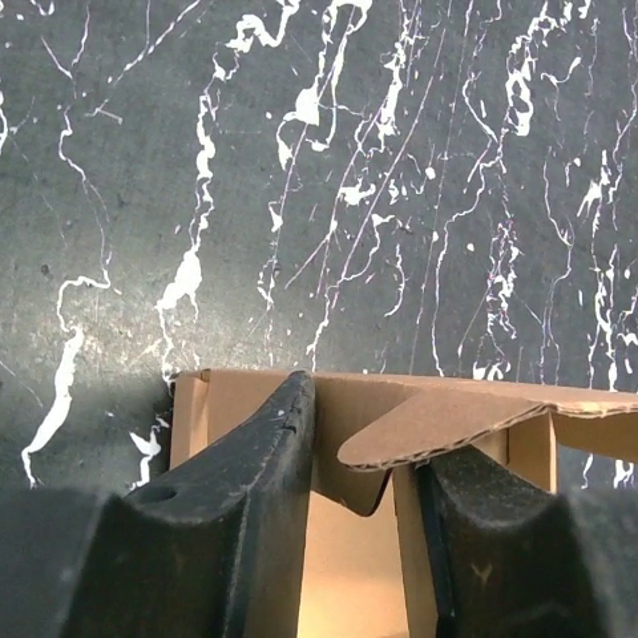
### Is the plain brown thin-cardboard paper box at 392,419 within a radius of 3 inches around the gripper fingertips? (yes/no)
Yes

